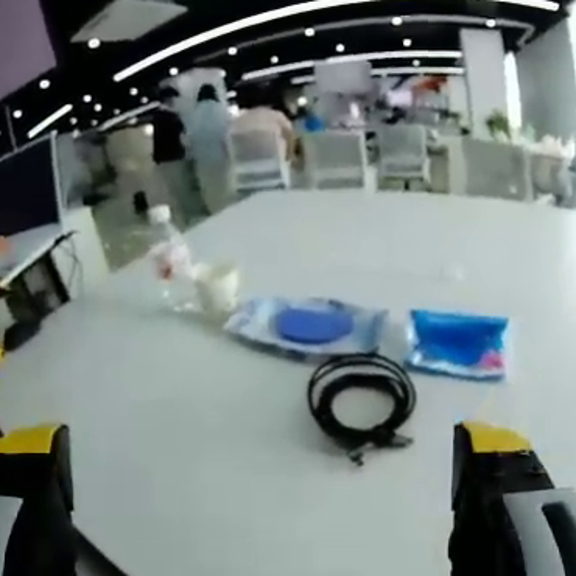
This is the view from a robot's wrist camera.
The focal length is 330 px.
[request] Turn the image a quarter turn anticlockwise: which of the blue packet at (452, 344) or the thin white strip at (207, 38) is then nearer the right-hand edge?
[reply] the blue packet
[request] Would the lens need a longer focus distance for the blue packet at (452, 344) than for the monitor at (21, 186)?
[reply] no
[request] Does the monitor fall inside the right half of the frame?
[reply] no
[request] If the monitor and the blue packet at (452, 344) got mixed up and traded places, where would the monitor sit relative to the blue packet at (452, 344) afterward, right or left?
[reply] right
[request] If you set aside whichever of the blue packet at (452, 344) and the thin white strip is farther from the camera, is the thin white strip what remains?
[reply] no
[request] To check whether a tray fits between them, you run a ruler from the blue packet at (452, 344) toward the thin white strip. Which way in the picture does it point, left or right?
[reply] left
